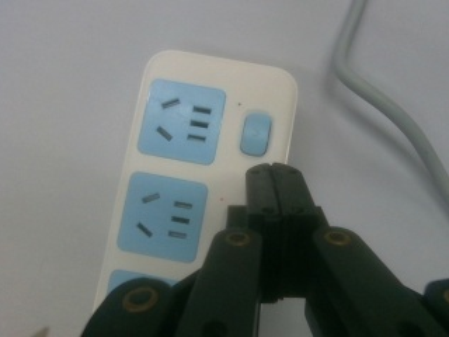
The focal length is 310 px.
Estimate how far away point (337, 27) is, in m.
0.170
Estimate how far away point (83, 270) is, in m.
0.157
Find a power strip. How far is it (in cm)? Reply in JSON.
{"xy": [178, 186], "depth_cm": 13.2}
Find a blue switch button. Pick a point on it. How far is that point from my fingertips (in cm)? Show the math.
Where the fingertips would meet: pixel (267, 186), depth ≈ 11.2 cm
Blue switch button: pixel (257, 134), depth ≈ 13.5 cm
Forward = object depth − fingertip depth = 13.5 − 11.2 = 2.3 cm
Right of the fingertips ≈ -0.3 cm
Down from the fingertips ≈ -2.2 cm
Total distance = √(forward² + right² + down²) = √(2.3² + (-0.3)² + (-2.2)²) = 3.2 cm
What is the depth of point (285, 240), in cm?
7.9
